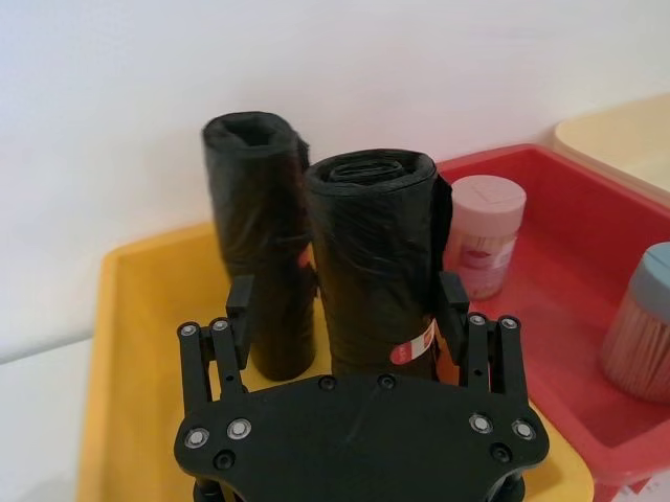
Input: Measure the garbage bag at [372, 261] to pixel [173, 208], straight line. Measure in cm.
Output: Somewhere around 18.3 centimetres.
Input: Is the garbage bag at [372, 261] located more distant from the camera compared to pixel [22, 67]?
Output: No.
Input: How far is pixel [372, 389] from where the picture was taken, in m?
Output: Maybe 0.114 metres.
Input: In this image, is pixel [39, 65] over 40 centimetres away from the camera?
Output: No.
